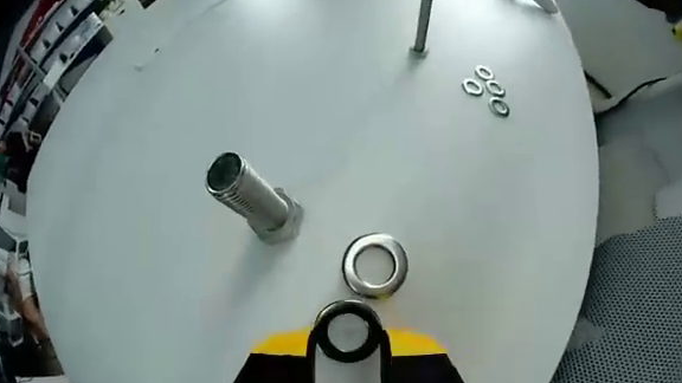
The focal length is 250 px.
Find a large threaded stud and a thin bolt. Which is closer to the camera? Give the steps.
Large threaded stud: pixel (248, 195), depth ≈ 9.8 cm
Thin bolt: pixel (420, 26), depth ≈ 15.0 cm
Depths: 9.8 < 15.0
Closer to the camera: large threaded stud
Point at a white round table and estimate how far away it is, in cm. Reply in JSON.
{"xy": [338, 145], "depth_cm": 16.0}
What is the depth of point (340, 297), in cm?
13.5
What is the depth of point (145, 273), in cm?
14.7
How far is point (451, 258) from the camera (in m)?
0.136
